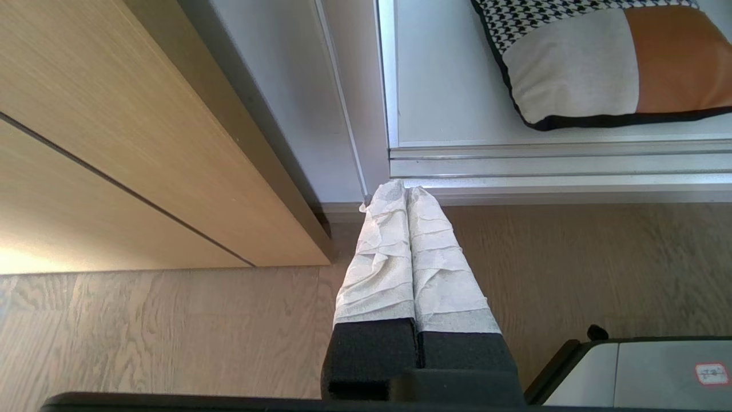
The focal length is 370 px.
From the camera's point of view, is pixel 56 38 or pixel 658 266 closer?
pixel 56 38

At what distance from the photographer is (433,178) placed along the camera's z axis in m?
0.741

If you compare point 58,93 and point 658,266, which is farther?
point 658,266

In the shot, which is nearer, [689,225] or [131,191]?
[131,191]

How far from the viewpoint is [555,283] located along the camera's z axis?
0.717 meters

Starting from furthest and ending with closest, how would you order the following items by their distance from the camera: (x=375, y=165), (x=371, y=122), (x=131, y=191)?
1. (x=375, y=165)
2. (x=371, y=122)
3. (x=131, y=191)

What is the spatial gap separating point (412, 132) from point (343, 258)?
29.8cm

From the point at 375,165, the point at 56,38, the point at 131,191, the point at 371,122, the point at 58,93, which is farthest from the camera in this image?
the point at 375,165

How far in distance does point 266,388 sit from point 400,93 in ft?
2.146

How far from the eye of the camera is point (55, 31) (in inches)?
8.32

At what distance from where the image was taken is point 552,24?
2.213ft

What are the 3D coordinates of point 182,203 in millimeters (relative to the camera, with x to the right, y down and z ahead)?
(-221, -9, 446)

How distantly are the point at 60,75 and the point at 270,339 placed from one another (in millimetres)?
588

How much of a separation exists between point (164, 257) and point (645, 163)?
36.35 inches

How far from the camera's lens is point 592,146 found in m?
0.733

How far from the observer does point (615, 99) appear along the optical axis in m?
0.643

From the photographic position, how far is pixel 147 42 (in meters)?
0.220

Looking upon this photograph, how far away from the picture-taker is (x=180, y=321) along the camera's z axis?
29.58 inches

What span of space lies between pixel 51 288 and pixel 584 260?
111.3 cm

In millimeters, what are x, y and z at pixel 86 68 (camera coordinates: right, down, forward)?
(-181, -92, 239)

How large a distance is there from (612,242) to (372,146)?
1.757 ft

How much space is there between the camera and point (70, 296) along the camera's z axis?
78.9 centimetres

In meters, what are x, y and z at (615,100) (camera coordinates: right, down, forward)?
(0.433, -0.193, 0.644)
